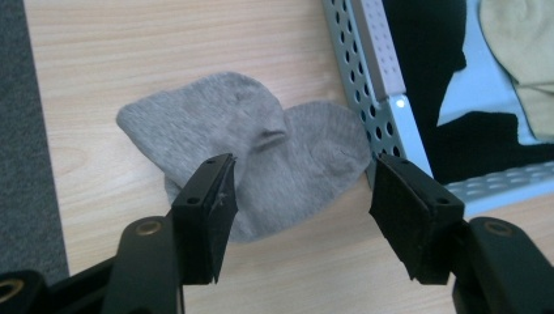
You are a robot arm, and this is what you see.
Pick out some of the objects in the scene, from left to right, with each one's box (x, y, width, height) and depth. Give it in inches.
1. gray sock: [118, 75, 253, 167]; 8.0 in
2. light blue plastic basket: [323, 0, 231, 216]; 6.1 in
3. black sock: [384, 0, 170, 184]; 8.9 in
4. beige sock: [480, 0, 74, 141]; 9.8 in

